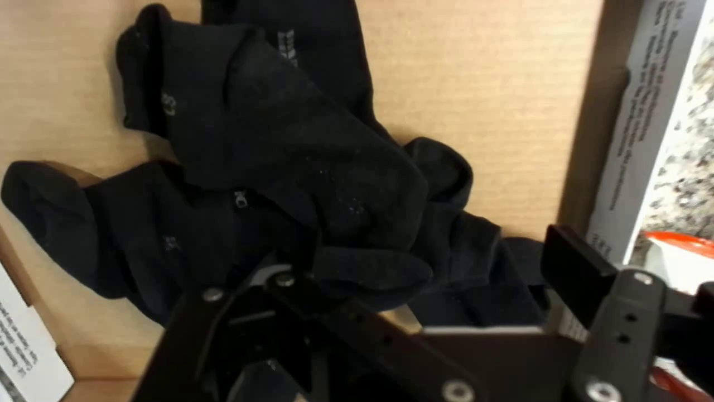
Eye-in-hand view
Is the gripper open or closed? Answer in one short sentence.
The gripper is open.
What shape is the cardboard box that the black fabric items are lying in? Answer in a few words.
Rectangular, box-shaped
Please tell me the depth of the red-and-white packet @ <680, 262> as seen from the camera. Measure in cm.
From the lens, the red-and-white packet @ <680, 262> is about 24.3 cm away.
how far away is the black cloth @ <290, 139> from the camera in this shot
Measure in cm.
Looking through the camera, the black cloth @ <290, 139> is about 20.5 cm away.
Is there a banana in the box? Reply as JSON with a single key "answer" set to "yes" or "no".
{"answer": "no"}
From this vantage point, how far off is the surface at <393, 164> (cm)?
The camera sees the surface at <393, 164> at a depth of 20.4 cm.
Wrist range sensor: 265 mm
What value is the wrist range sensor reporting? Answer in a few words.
265 mm
